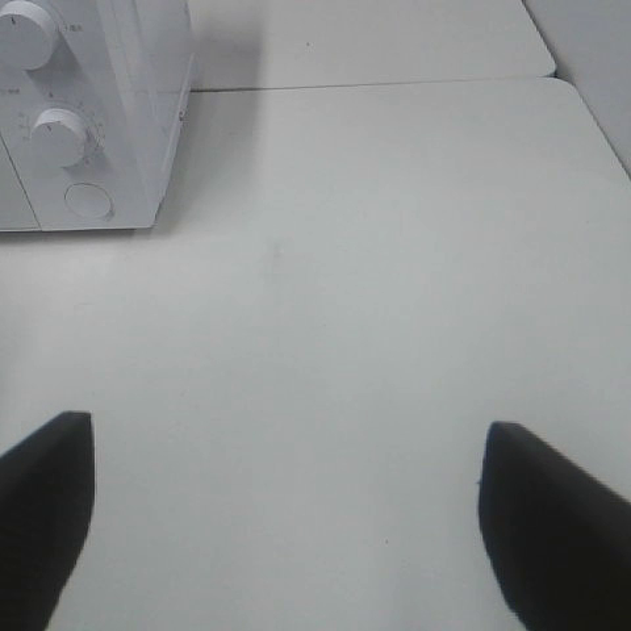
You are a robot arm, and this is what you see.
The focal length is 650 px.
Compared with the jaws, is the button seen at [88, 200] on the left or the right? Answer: left
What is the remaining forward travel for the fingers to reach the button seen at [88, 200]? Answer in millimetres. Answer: 401 mm
